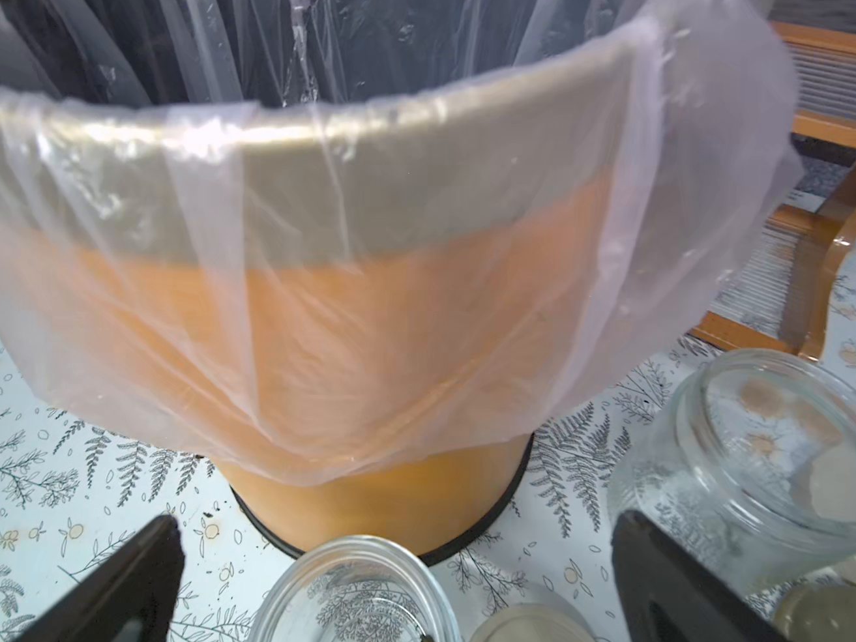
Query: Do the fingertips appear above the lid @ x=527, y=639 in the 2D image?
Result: Yes.
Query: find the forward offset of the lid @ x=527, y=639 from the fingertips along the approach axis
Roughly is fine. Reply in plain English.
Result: Moving straight along its axis, the tool tip reaches the level of the lid @ x=527, y=639 after 7 cm.
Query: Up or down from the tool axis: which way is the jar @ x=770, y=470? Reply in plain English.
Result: For pointing at the jar @ x=770, y=470, the required vertical shift in the tool frame is down.
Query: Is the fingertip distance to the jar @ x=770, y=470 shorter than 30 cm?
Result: Yes
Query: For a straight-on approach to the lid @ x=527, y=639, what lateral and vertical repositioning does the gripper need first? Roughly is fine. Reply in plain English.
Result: In the plane perpendicular to the gripper's axis, the tool must move to align with the lid @ x=527, y=639 by 7 cm to the right and 17 cm down.
